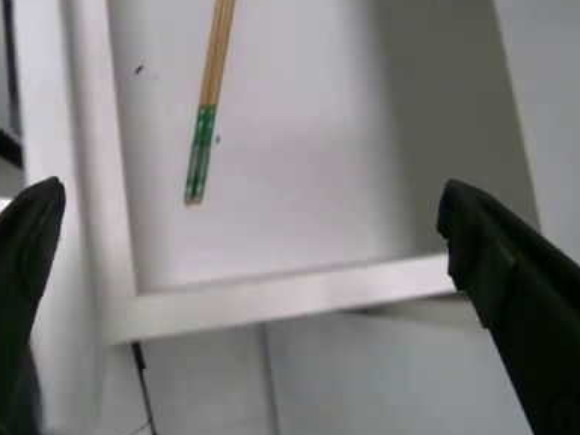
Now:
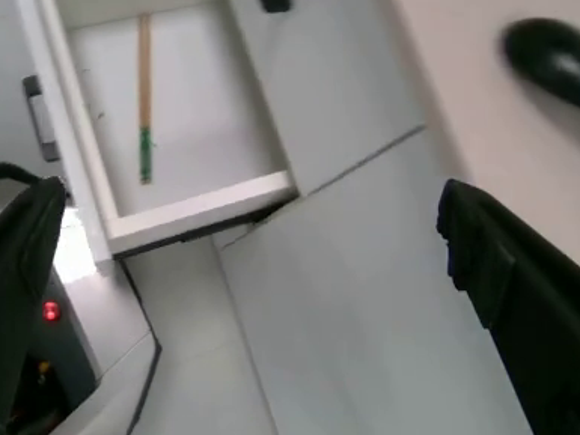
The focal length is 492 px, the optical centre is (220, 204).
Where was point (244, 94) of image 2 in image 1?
[382, 81]
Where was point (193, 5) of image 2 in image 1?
out of view
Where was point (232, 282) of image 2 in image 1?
[280, 357]
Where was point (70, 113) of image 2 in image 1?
[72, 39]
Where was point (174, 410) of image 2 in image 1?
out of view
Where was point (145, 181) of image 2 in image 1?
[192, 199]
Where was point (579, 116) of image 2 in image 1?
out of view
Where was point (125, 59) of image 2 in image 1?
out of view
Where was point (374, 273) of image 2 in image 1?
out of view
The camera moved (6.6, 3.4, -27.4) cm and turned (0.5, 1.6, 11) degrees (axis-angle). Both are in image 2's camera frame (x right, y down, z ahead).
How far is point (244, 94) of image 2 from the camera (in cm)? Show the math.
Match in image 1: (382, 81)
Lens distortion: small
Without the rotation = (382, 81) rotated by (-0.5, -1.6, -11) degrees = (341, 59)
Disparity in x = 341 - 244 = 97 px
Pixels from centre = 341 - 220 = 121 px
Depth = (focal length × move right - pixels from centre × move ahead) / disparity = (492 × 6.6 - 121 × (-27.4)) / 97 = (3247.2 - (-3315.4)) / 97 = 6562.6 / 97 = 67.7 cm
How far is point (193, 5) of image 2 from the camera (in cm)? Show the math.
Match in image 1: out of view, so can't triangulate
Depth ≈ 67.6 cm
